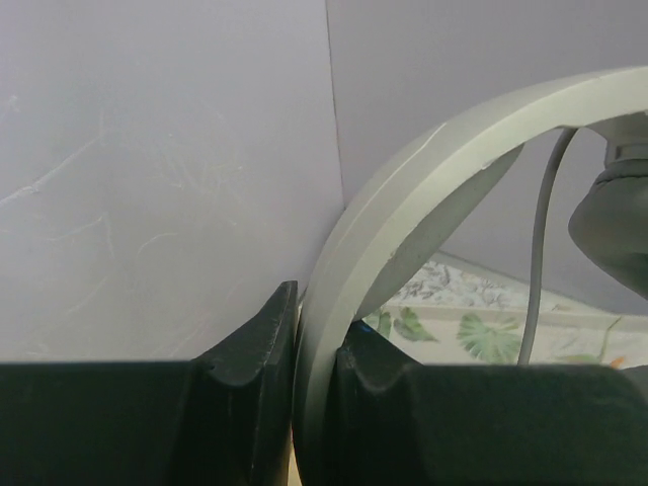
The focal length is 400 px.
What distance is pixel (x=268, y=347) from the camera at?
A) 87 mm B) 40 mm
A) 87 mm
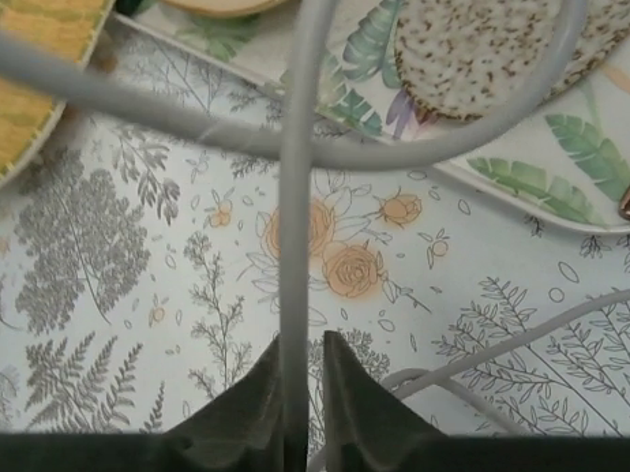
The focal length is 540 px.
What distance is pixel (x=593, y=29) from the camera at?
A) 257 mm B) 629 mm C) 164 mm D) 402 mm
A) 257 mm
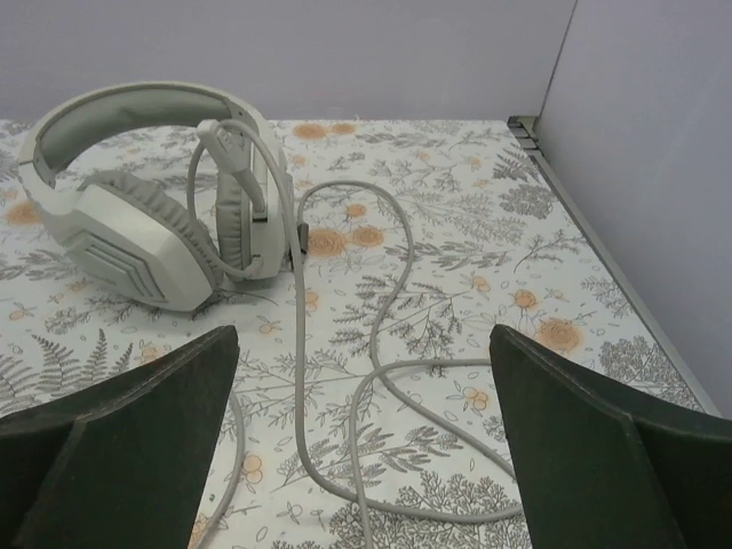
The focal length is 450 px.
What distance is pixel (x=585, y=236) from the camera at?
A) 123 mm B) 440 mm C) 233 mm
B) 440 mm
